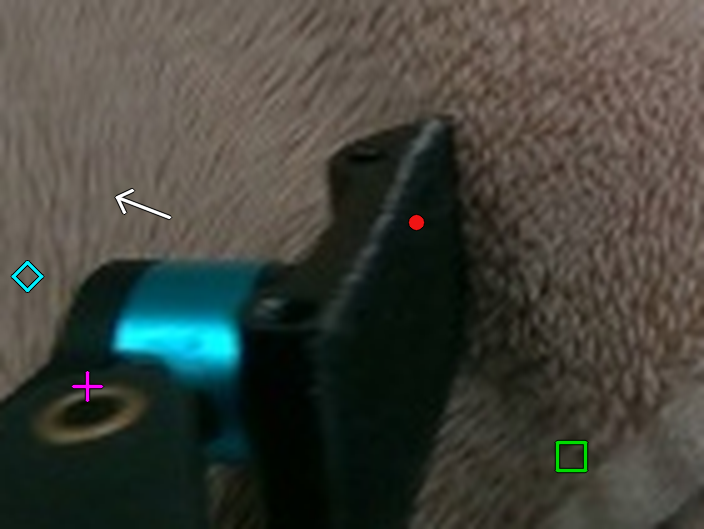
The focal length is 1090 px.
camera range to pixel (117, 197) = 12.5 cm
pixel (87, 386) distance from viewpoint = 7.7 cm
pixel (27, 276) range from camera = 12.3 cm
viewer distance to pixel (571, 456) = 8.8 cm
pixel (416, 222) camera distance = 9.0 cm
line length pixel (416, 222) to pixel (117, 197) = 4.6 cm
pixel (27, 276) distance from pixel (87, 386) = 4.9 cm
